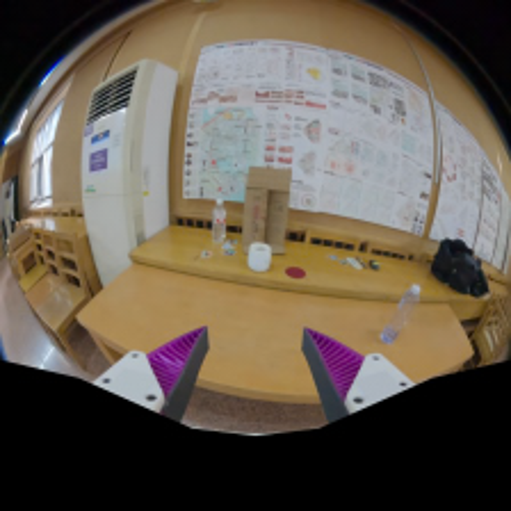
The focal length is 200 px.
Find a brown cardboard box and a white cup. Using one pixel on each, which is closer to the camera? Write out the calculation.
Brown cardboard box: pixel (268, 197), depth ≈ 98.6 cm
White cup: pixel (258, 254), depth ≈ 78.2 cm
Compare the depths: 78.2 < 98.6
Answer: white cup
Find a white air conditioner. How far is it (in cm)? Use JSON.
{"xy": [126, 135], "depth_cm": 67.4}
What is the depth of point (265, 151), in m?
1.022
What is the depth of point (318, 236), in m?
1.167
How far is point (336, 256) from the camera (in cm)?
103.8
